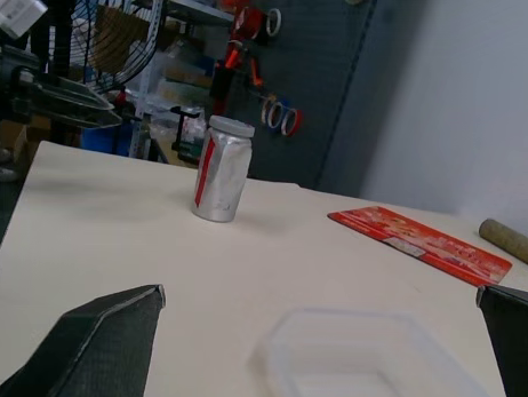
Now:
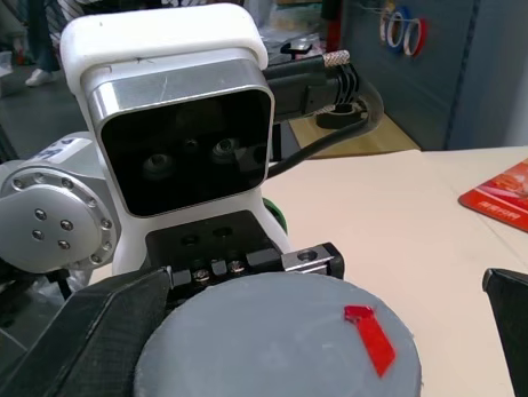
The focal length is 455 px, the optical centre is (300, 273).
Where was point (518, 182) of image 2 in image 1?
[368, 215]
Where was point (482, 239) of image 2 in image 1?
[345, 236]
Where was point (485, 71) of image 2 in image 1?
[342, 156]
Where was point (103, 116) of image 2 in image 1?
out of view
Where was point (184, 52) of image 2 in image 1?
out of view
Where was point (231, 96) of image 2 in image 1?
out of view
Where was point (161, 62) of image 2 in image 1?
out of view
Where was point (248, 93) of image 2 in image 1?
out of view
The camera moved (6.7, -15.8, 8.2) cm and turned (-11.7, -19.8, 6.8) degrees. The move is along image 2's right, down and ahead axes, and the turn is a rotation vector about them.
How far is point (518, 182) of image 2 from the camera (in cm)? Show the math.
In image 1: (368, 215)
Lens distortion: small
Corrected for the turn = (368, 215) rotated by (11.7, 19.8, -6.8) degrees = (539, 82)
Shift in y = 82 - 182 = -100 px
Pixels from centre = 82 - 273 = -191 px
Depth = (focal length * move down - pixels from centre * move ahead) / shift = (455 * (-15.8) - (-191) * 8.2) / (-100) = (-7189 - (-1566.2)) / (-100) = -5622.8 / (-100) = 56.2 cm
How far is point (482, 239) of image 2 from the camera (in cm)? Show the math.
In image 1: (345, 236)
Lens distortion: small
Corrected for the turn = (345, 236) rotated by (11.7, 19.8, -6.8) degrees = (511, 114)
Shift in y = 114 - 239 = -125 px
Pixels from centre = 114 - 273 = -159 px
Depth = (focal length * move down - pixels from centre * move ahead) / shift = (455 * (-15.8) - (-159) * 8.2) / (-125) = (-7189 - (-1303.8)) / (-125) = -5885.2 / (-125) = 47.1 cm
